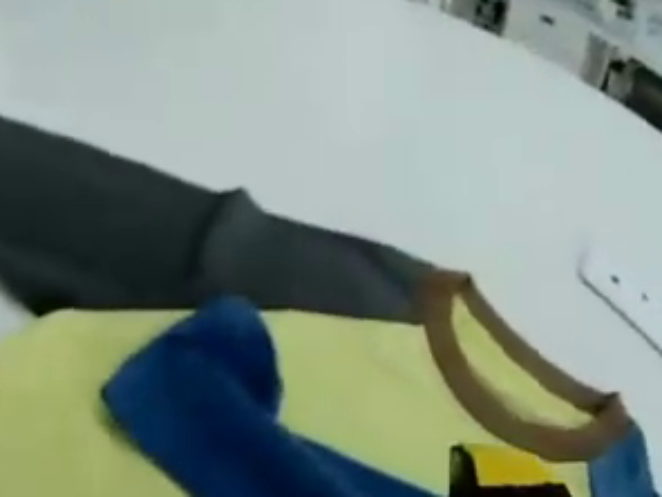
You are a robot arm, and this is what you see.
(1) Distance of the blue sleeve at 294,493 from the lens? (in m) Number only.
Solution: 0.156
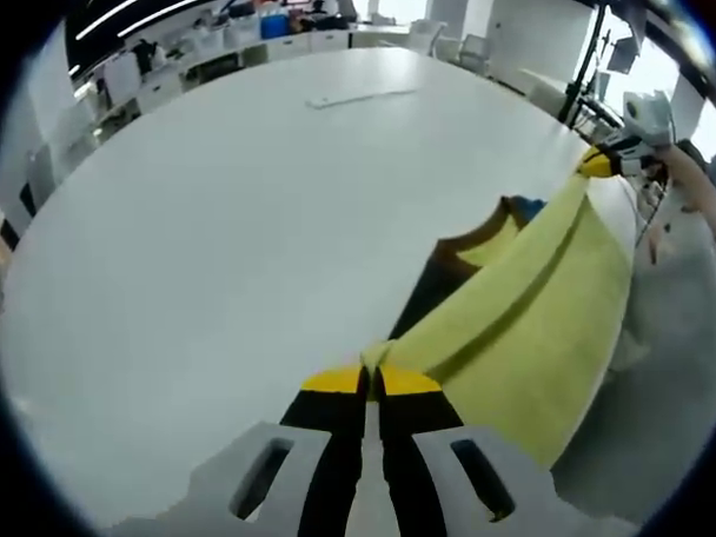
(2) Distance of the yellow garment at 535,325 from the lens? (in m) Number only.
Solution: 0.164
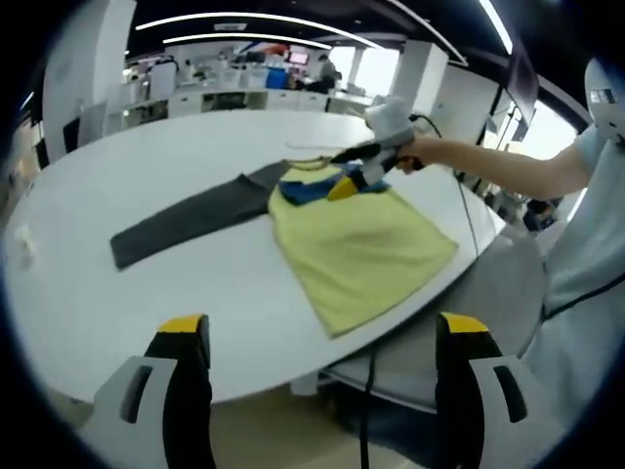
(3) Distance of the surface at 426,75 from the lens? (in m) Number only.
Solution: 2.962
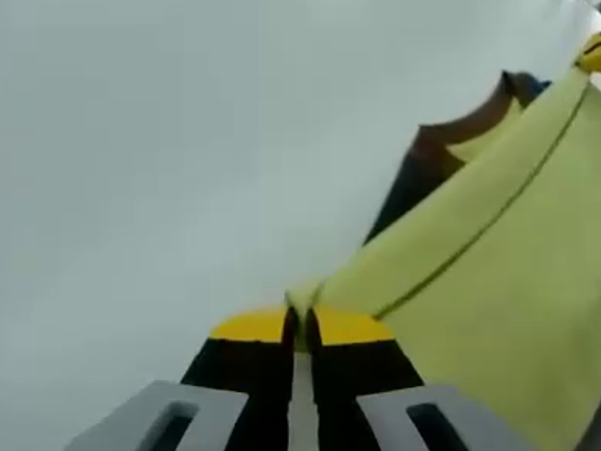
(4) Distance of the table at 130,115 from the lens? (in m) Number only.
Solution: 0.176
